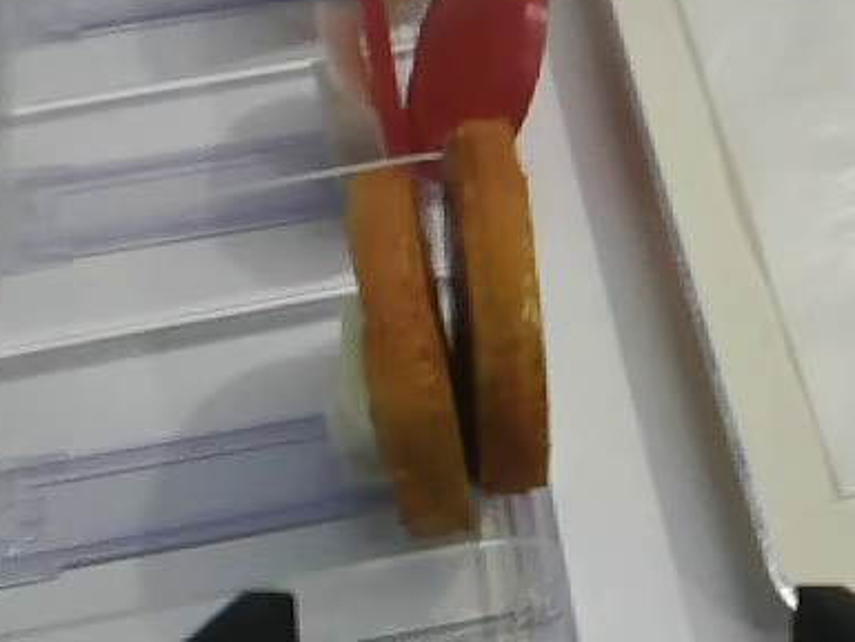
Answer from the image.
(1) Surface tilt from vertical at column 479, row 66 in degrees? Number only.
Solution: 40
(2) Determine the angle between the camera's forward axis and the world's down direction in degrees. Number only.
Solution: 34
